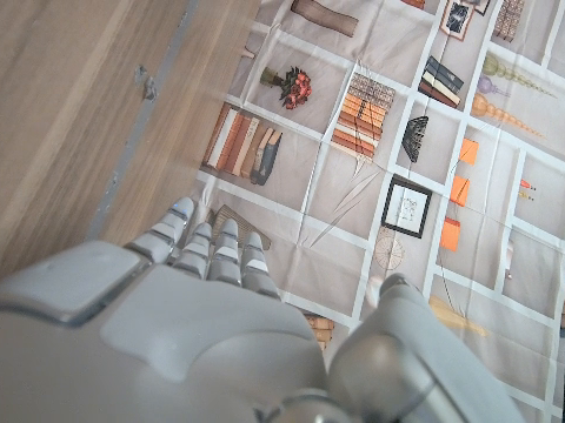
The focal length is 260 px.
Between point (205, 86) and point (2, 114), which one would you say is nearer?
point (2, 114)

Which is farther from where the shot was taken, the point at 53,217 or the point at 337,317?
the point at 337,317

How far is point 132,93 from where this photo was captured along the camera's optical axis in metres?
0.21

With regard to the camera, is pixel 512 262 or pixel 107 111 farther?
pixel 512 262

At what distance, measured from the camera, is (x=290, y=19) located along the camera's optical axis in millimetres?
620

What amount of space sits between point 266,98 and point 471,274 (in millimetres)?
566

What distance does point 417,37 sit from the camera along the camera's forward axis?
2.220 feet

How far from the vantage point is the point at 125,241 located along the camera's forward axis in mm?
271

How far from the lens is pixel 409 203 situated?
1.952 feet

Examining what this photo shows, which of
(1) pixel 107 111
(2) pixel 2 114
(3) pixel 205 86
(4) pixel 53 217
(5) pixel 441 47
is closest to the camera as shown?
(2) pixel 2 114

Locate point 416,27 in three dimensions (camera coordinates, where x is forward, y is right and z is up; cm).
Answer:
(68.1, 32.2, 41.4)

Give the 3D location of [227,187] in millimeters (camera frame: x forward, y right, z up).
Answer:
(522, -112, 44)

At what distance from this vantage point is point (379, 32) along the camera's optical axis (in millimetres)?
659

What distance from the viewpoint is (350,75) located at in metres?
0.62

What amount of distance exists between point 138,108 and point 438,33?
0.76 metres

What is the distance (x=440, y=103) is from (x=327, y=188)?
0.35 m

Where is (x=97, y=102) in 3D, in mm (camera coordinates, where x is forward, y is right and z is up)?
(170, -126, 68)

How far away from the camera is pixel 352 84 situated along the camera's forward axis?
0.62 metres

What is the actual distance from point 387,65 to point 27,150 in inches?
27.72

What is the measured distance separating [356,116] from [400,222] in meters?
0.24

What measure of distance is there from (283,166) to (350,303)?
293 mm

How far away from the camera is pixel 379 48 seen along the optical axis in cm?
65.1

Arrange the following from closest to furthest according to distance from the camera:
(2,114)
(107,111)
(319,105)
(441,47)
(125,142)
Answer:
1. (2,114)
2. (107,111)
3. (125,142)
4. (319,105)
5. (441,47)
